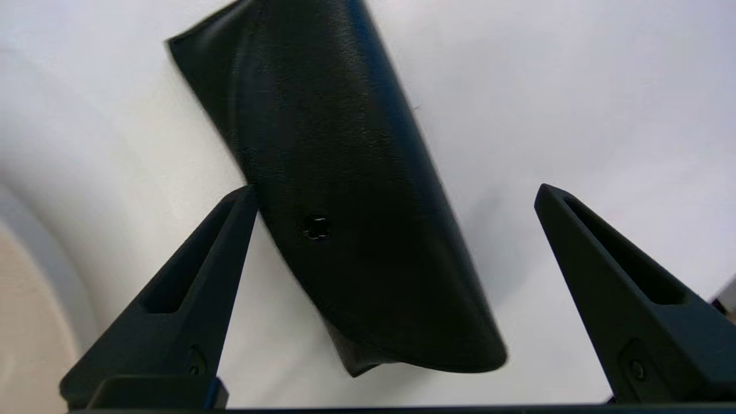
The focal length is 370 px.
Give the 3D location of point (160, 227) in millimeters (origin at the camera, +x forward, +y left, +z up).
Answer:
(156, 90, -7)

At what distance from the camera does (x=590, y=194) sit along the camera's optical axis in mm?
181

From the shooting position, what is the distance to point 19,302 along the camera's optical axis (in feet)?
0.484

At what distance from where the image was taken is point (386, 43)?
0.502ft

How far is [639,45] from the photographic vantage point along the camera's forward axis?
0.553 ft

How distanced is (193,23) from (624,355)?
0.173 m

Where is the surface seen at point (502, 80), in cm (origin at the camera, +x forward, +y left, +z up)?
(16.3, -5.7, 5.8)

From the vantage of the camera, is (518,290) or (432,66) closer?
(432,66)

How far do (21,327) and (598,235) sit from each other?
0.213m

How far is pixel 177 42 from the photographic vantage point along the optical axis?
0.126m

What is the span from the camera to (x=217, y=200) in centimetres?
15.6

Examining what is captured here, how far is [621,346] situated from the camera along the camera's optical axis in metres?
0.081

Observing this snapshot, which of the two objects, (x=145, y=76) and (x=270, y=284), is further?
(x=270, y=284)

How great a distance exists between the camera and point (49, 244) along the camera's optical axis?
13.6 cm

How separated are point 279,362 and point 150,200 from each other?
0.306ft

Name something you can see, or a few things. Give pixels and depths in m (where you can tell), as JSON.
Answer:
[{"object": "glasses case", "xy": [350, 213]}, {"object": "white tabletop", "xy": [575, 103], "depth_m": 0.170}]

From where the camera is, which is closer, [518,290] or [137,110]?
[137,110]

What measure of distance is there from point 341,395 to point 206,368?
12.1 centimetres
